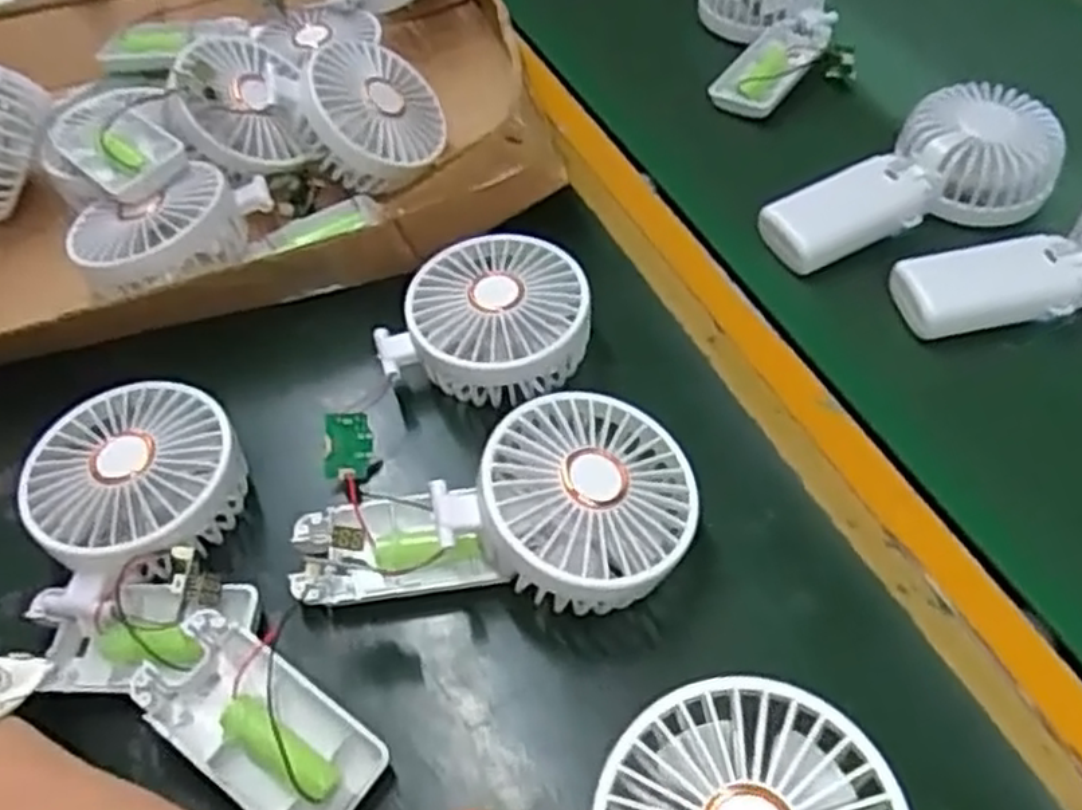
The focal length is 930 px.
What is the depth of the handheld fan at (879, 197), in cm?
50.9
